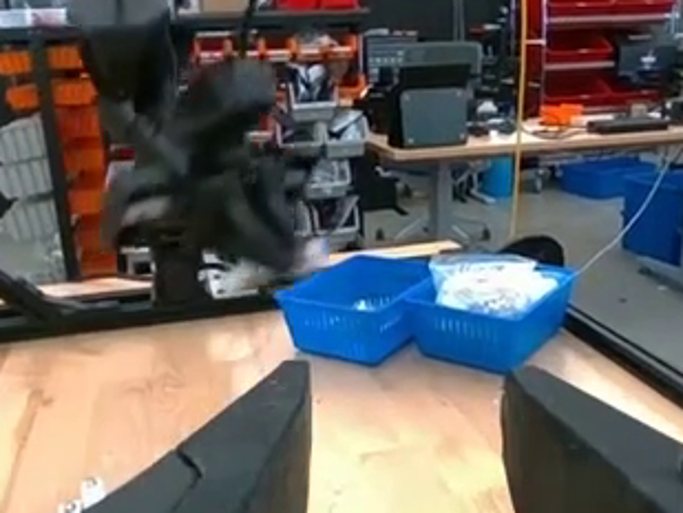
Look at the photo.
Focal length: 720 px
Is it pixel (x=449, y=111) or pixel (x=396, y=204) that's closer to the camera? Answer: It looks like pixel (x=449, y=111) is nearer.
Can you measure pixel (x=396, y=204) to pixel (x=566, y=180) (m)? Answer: 1.57 m
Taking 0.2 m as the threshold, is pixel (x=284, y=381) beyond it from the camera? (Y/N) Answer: N
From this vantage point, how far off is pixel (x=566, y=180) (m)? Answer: About 4.65 m.
